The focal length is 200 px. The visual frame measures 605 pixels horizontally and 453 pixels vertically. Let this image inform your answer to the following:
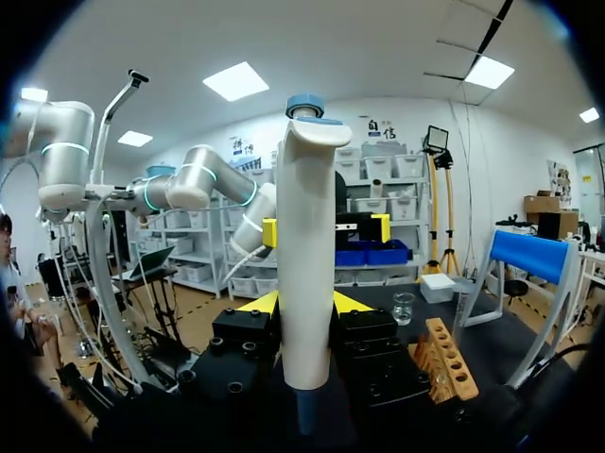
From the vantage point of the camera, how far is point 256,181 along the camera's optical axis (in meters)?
2.215

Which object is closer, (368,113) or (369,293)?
(369,293)

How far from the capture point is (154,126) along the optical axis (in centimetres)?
231.8

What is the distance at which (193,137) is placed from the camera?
121.01 inches

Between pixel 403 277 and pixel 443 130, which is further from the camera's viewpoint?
pixel 403 277

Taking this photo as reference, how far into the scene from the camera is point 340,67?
1.680m

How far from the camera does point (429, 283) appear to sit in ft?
1.878

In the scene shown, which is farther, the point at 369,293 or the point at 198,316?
the point at 198,316

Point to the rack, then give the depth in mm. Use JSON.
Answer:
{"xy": [446, 359], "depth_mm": 204}

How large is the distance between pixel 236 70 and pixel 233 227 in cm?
182.8

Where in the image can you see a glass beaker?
[404, 306]

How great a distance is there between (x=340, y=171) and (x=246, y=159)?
1511 millimetres

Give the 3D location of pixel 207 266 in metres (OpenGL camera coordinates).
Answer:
(-1.551, -0.714, -2.795)

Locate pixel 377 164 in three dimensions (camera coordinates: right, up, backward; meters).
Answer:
(0.714, 0.568, -1.865)

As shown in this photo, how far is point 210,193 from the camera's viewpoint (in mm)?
533

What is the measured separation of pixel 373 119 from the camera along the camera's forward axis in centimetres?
229.2

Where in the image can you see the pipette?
(307, 265)

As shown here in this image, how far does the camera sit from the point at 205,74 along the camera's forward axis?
1515mm

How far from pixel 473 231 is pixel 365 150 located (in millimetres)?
1858

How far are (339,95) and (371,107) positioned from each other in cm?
46.1
